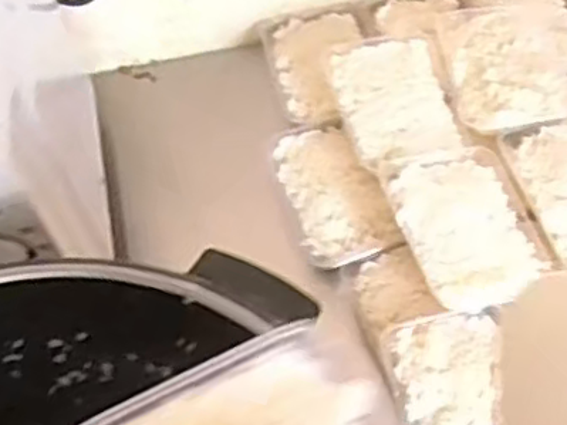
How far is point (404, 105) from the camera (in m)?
0.760
